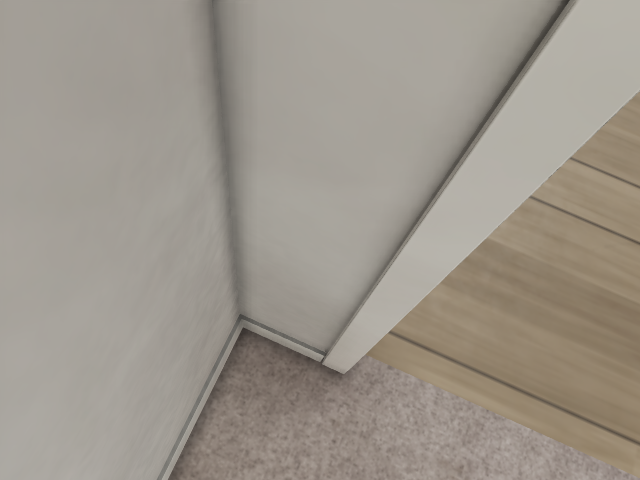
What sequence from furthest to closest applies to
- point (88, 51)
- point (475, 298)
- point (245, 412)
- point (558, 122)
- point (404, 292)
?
1. point (475, 298)
2. point (245, 412)
3. point (404, 292)
4. point (558, 122)
5. point (88, 51)

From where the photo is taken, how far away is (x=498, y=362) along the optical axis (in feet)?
4.597

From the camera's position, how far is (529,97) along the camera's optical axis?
1.163 ft

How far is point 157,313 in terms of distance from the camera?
0.638m

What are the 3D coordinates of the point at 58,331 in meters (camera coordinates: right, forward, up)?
(-0.191, 0.407, -0.067)

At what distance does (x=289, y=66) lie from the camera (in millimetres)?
450

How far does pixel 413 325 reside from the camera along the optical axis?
1.412 metres

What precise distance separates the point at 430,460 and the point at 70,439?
965mm

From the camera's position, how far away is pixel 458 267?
1485mm

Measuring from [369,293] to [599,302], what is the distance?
3.159 feet

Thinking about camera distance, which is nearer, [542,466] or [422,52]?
[422,52]

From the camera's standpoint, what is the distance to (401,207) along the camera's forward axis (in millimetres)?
573

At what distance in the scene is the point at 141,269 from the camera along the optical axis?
1.715 feet

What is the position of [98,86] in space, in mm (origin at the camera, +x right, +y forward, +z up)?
(-127, 321, 88)

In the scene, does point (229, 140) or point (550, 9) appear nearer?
point (550, 9)

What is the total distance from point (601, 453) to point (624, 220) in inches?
25.65

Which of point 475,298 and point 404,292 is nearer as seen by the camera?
point 404,292

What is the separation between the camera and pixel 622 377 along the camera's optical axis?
142.3cm

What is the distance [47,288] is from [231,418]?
0.994 meters

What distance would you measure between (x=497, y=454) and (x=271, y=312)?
0.646 m

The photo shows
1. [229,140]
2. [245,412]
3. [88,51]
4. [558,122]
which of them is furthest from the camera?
[245,412]

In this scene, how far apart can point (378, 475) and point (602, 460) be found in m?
0.549

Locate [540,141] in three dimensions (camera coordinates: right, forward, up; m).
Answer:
(0.152, 0.385, 0.068)
